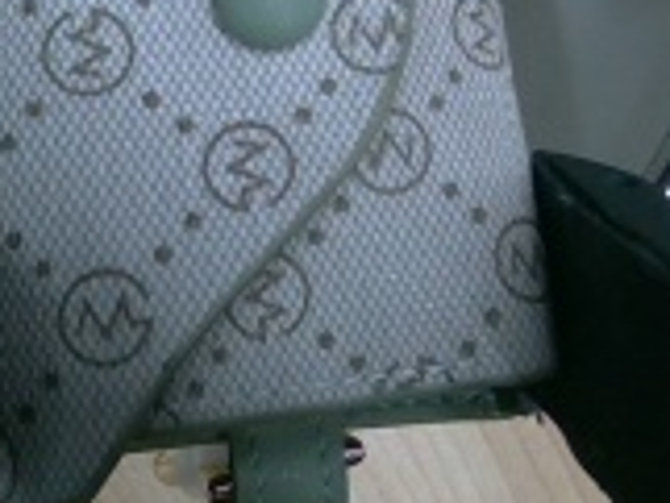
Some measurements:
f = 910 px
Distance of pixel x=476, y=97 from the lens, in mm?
approximately 90 mm
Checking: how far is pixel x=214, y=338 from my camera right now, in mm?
approximately 83 mm
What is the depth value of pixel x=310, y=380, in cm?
approximately 8.5 cm
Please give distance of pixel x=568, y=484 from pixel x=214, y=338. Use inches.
approximately 7.6 in
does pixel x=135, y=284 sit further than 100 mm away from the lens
no
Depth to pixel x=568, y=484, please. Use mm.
approximately 254 mm
